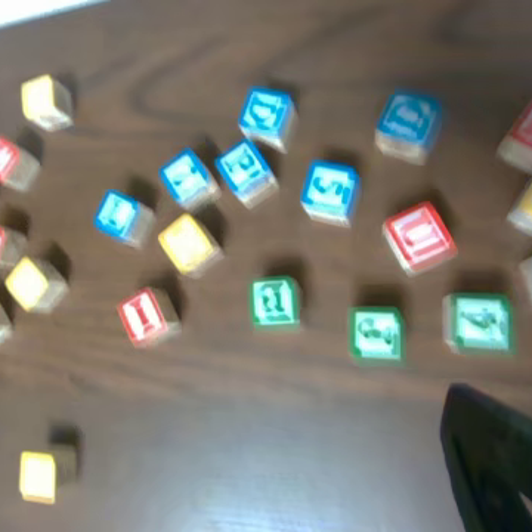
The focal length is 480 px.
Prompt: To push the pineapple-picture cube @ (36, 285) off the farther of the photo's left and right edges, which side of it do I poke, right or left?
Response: left

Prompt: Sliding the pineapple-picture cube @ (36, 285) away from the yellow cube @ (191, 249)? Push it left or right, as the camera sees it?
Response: left

